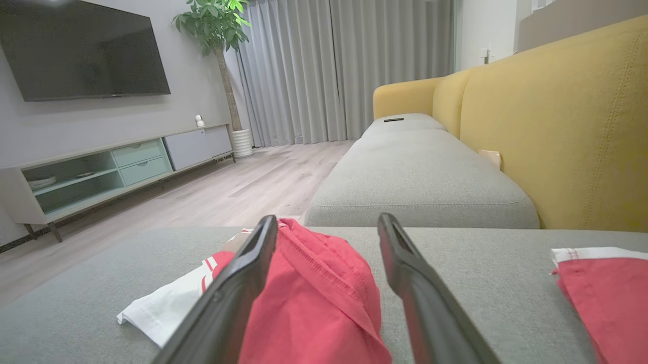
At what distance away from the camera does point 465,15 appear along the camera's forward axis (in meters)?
2.405

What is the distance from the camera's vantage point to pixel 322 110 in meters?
3.753

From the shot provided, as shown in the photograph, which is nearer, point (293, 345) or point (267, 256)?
point (267, 256)

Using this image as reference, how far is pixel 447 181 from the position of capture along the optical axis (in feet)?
2.107

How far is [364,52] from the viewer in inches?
130.97

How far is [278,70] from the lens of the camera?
3.671 meters

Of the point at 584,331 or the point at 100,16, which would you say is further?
the point at 100,16

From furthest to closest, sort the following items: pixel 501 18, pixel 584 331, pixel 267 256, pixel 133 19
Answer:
pixel 133 19
pixel 501 18
pixel 584 331
pixel 267 256

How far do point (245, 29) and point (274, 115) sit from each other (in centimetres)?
124.9

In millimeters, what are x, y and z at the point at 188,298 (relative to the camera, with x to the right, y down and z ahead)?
(-164, 115, 297)

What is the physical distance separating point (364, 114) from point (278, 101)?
133.7cm

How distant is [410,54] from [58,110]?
3.634 m

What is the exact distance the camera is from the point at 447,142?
1067mm

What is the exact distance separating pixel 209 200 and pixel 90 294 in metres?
1.647

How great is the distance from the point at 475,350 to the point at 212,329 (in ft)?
0.201

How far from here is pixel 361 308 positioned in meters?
0.180

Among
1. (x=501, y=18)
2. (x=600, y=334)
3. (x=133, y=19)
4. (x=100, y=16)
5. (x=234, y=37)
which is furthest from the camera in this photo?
(x=234, y=37)

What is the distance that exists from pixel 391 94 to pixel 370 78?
37.55 inches

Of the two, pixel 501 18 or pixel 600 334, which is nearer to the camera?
pixel 600 334

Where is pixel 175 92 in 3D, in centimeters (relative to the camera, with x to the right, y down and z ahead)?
(-166.7, -123.6, 274.5)

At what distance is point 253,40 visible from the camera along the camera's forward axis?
11.745 feet

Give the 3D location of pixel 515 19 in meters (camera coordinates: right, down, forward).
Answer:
(1.092, -1.049, 1.364)

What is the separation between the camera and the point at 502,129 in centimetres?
81.3
